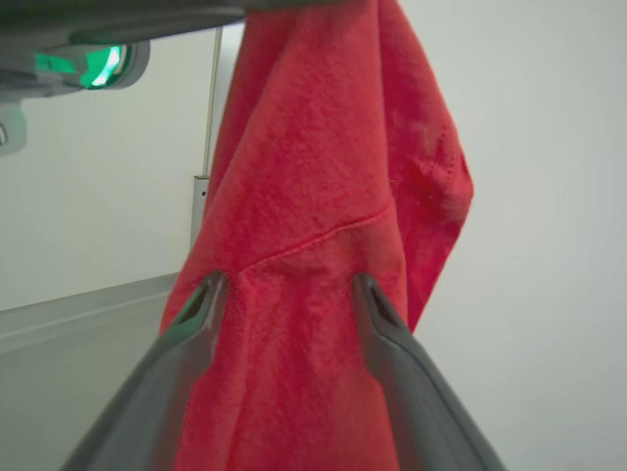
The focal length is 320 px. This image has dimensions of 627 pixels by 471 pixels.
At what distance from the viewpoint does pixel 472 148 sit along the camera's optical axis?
0.553 metres

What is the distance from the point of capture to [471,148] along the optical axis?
0.554 m

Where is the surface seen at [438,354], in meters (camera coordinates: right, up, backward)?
(0.248, -0.236, -0.629)

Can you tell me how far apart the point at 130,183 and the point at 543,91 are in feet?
2.258

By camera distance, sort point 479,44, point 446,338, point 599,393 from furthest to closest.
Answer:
point 446,338, point 479,44, point 599,393

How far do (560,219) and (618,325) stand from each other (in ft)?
0.539

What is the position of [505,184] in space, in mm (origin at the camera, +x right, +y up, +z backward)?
(303, 81, -524)

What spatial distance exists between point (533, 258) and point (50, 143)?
2.529ft

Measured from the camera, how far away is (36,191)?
1.539 ft

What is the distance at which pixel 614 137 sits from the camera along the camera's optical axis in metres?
0.427

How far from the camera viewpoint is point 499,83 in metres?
0.518

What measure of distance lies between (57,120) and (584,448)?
3.157 feet

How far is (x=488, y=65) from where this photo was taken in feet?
1.731

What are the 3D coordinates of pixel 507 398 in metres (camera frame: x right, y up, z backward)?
(0.340, -0.285, -0.546)

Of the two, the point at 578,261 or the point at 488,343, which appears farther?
the point at 488,343

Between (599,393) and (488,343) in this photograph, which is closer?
(599,393)

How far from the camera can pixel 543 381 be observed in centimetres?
50.5

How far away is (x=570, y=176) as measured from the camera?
18.32 inches

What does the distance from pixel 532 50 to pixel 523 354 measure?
18.34 inches

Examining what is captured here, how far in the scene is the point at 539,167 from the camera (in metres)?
0.492

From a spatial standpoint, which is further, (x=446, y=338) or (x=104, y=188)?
(x=446, y=338)

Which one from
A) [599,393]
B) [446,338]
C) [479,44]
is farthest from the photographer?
[446,338]

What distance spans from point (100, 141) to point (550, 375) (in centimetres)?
83.3
